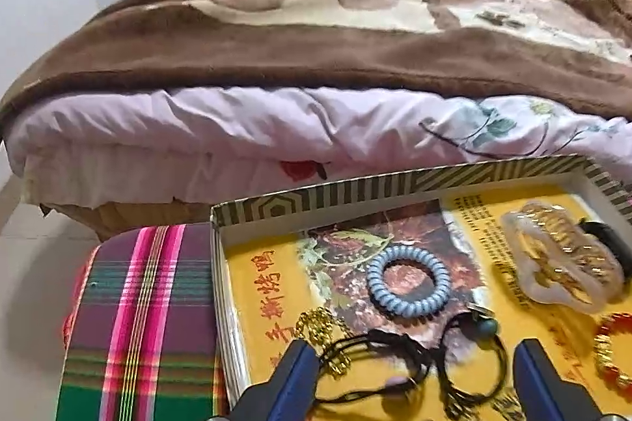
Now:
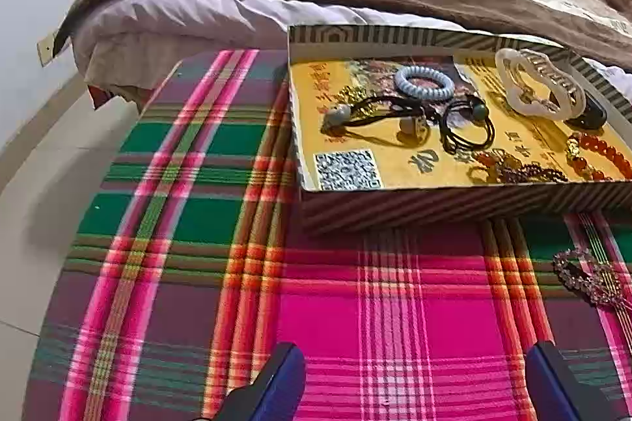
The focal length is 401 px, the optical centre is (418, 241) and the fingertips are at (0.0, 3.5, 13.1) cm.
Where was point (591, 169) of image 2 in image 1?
[625, 380]
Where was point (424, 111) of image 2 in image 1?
[414, 348]
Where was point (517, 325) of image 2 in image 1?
out of view
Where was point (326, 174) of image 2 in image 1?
out of view
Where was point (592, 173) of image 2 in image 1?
[627, 386]
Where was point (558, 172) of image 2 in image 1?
[588, 400]
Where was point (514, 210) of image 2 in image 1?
out of view
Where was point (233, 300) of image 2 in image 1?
out of view
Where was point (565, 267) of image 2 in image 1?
out of view
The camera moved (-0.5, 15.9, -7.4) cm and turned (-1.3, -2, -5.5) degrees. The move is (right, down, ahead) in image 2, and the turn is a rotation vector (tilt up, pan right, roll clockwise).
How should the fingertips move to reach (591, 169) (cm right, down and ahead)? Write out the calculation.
In image 1: (625, 380)
Lens distortion: too large to triangulate
Estimated depth ≈ 29.8 cm
Right of the camera ≈ 14.0 cm
Down from the camera ≈ -5.8 cm
From the fingertips = (right, down, depth) − fingertips = (14.0, -5.8, 29.8) − (0.0, 3.5, 13.1) = (14.0, -9.3, 16.7) cm
If I closed now, would that point be between the fingertips? no
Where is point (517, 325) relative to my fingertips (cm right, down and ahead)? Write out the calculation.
In image 1: out of view, so can't triangulate
Estimated depth ≈ 20.5 cm
Right of the camera ≈ 5.2 cm
Down from the camera ≈ 4.4 cm
From the fingertips = (right, down, depth) − fingertips = (5.2, 4.4, 20.5) − (0.0, 3.5, 13.1) = (5.2, 0.9, 7.4) cm
If I closed now, would that point be between the fingertips? no
